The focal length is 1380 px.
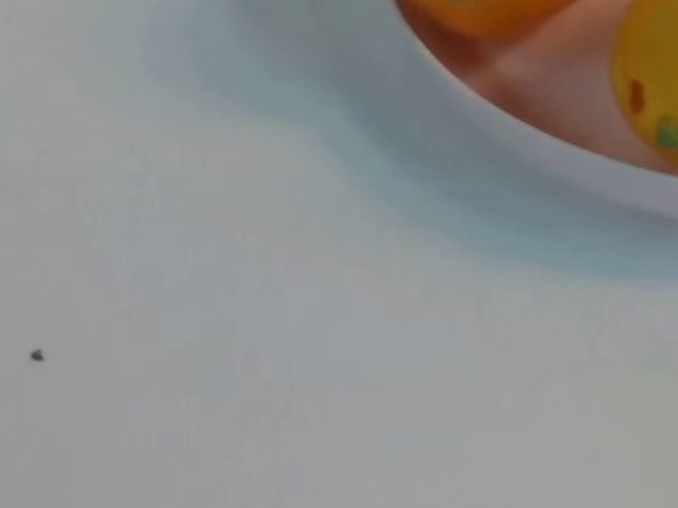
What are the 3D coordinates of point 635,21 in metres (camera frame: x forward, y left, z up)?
(0.289, -0.062, 0.048)

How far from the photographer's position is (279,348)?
28.0 centimetres

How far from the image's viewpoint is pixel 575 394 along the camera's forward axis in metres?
0.266

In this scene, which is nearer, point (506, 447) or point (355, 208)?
point (506, 447)

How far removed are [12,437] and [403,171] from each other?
0.104 meters

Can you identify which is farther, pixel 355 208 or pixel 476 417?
pixel 355 208

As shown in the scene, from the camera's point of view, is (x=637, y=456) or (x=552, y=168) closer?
(x=637, y=456)

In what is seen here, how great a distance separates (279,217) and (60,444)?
2.79 inches

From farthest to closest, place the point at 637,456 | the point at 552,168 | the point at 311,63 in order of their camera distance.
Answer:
the point at 311,63 > the point at 552,168 > the point at 637,456

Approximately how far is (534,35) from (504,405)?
0.112 meters

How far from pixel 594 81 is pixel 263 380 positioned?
4.41 inches

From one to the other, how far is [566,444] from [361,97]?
11.0 centimetres

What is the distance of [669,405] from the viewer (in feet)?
0.860

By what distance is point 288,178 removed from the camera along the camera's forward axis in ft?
1.033

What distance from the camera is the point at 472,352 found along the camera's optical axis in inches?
10.82

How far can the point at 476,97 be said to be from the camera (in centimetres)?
29.8

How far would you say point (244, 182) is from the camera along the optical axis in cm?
31.5

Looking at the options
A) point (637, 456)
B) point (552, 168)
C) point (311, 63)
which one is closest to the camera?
point (637, 456)

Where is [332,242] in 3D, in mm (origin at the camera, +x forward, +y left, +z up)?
(300, 1, 2)

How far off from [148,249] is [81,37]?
0.084 metres

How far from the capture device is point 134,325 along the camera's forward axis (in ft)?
0.944

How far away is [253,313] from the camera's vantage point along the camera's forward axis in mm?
287

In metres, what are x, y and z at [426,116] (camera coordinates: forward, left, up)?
(0.326, -0.021, 0.033)
